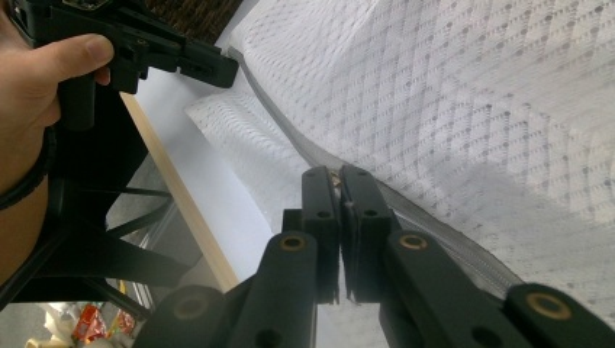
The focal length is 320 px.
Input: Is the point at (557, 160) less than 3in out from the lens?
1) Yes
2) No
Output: 2)
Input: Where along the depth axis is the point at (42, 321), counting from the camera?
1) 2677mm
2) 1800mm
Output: 2)
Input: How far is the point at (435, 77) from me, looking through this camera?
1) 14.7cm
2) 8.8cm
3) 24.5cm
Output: 1)
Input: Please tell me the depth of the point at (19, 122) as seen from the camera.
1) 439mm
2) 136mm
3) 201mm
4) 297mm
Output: 3)
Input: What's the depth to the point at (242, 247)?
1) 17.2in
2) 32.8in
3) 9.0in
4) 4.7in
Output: 3)
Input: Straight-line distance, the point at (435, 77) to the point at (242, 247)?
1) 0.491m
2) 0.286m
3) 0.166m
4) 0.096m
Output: 3)
